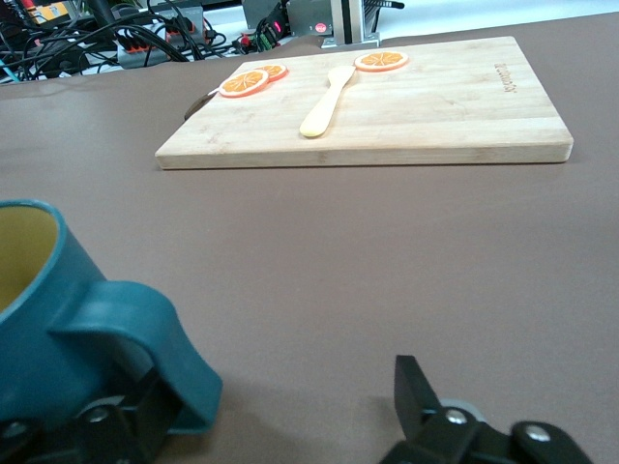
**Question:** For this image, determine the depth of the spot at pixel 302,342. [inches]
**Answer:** about 7.3 in

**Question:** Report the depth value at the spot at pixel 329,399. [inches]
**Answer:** about 6.4 in

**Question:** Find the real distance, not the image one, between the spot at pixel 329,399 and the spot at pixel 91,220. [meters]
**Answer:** about 0.244 m

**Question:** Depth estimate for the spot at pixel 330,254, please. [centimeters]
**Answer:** about 22.9 cm

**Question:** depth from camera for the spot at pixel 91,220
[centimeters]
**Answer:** about 29.9 cm

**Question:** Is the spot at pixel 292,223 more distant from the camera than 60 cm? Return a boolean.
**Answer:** false

